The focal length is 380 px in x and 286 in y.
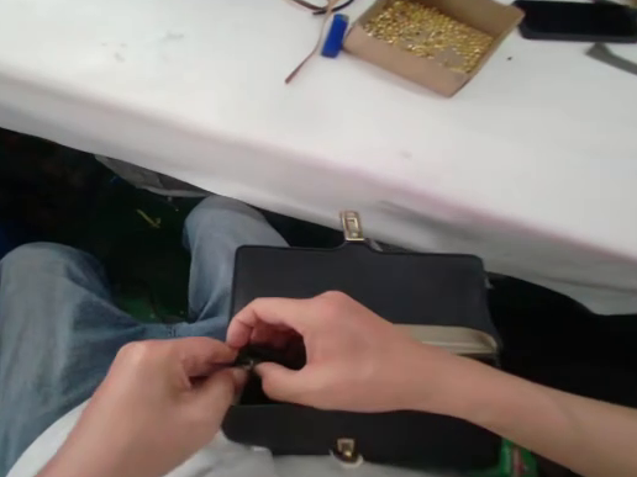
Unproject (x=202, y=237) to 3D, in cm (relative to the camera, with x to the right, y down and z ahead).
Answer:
(-15.4, -0.1, 48.4)

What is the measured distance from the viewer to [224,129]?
1.252ft

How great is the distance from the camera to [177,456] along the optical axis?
0.21 m

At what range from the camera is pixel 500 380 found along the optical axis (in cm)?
26.8

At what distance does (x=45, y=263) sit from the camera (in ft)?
1.43

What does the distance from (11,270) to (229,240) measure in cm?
28.8

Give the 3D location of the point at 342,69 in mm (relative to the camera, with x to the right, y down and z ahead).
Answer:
(24, -250, 432)

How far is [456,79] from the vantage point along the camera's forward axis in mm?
422

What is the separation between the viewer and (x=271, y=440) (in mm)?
310

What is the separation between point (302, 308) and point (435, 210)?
23.1 cm

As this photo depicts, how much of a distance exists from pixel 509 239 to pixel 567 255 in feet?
0.23

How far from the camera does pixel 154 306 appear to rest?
98.4cm

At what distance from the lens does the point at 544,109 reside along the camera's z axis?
18.91 inches

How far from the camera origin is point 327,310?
0.870 feet

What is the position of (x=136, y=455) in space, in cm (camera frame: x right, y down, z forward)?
(-9.8, 15.4, 19.6)

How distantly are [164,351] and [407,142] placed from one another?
0.35m

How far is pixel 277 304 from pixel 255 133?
23.4cm
